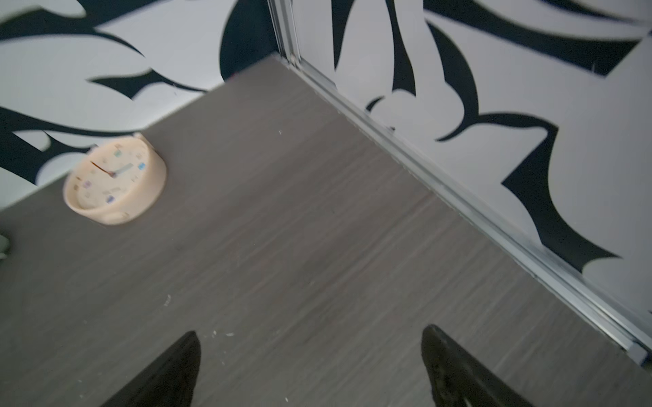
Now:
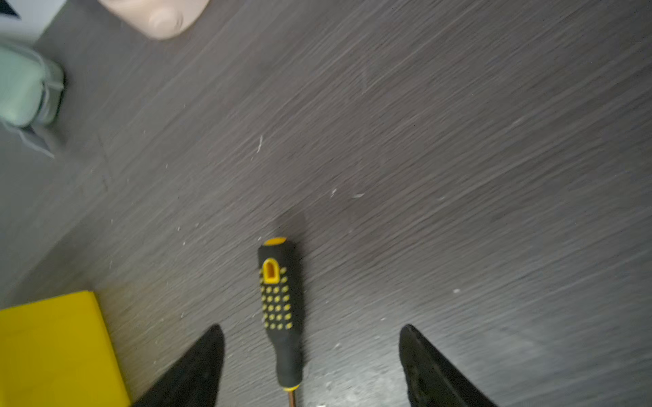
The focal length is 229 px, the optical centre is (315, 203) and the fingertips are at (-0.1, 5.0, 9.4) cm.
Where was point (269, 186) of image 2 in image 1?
[170, 332]
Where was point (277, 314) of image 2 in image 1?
out of view
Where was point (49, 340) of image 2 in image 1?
out of view
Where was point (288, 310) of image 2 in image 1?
out of view
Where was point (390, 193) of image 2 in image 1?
[249, 331]
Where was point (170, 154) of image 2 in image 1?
[92, 312]
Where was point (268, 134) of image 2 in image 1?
[174, 293]
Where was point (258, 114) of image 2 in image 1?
[169, 279]
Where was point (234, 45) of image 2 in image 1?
[162, 232]
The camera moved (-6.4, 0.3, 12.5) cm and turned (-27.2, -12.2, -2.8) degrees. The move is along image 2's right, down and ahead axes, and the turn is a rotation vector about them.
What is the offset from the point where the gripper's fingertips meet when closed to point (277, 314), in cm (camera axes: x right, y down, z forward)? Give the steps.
In image 1: out of view, so can't triangulate
Estimated depth ≈ 14.7 cm
Right of the camera ≈ -2.4 cm
Down from the camera ≈ 6.7 cm
Offset = (right, down, depth) − fingertips = (-2.4, 6.7, 14.7) − (-0.1, 5.0, 9.4) = (-2.3, 1.7, 5.3) cm
Between the fingers? no
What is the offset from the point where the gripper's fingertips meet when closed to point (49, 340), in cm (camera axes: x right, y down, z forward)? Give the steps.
In image 1: out of view, so can't triangulate
Estimated depth ≈ 20.1 cm
Right of the camera ≈ -23.4 cm
Down from the camera ≈ 11.3 cm
Offset = (right, down, depth) − fingertips = (-23.4, 11.3, 20.1) − (-0.1, 5.0, 9.4) = (-23.3, 6.3, 10.7) cm
Between the fingers? no
